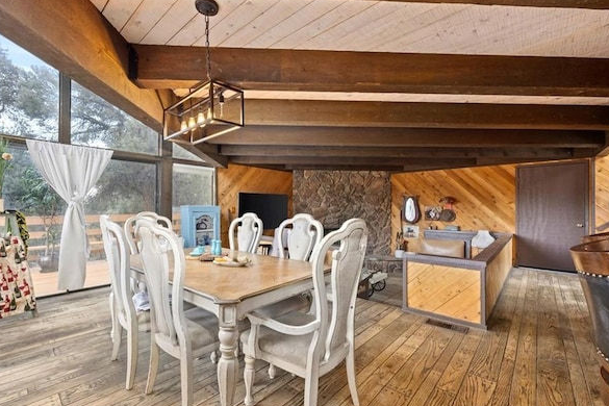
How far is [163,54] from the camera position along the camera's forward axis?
7.03 feet

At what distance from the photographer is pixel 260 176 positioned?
716 centimetres

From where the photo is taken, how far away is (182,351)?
1569 millimetres

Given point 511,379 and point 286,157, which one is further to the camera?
point 286,157

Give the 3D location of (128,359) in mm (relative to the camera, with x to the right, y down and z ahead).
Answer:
(-1192, 1060, 1921)

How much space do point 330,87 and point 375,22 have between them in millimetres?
533

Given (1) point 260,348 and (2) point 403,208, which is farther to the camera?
(2) point 403,208

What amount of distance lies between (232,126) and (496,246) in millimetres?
3818

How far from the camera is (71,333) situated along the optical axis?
269cm

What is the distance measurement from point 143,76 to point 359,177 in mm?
5965

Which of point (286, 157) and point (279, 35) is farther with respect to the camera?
point (286, 157)

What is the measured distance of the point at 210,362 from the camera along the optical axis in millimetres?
2302

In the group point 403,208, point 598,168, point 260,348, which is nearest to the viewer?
point 260,348

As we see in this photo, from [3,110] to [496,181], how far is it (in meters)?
8.17

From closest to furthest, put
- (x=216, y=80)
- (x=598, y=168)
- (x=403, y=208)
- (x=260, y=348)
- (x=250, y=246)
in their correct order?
(x=260, y=348) → (x=216, y=80) → (x=250, y=246) → (x=598, y=168) → (x=403, y=208)

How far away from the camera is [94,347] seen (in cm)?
246

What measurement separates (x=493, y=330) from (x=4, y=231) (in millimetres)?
5279

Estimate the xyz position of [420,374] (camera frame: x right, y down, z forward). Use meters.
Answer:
(0.86, 1.28, 2.18)

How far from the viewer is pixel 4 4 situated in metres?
1.21

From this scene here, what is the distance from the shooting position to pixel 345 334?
176 centimetres

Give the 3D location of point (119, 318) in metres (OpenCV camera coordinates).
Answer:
(-1.37, 0.85, 2.10)

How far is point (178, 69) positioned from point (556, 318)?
4610 millimetres

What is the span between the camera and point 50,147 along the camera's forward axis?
3480mm
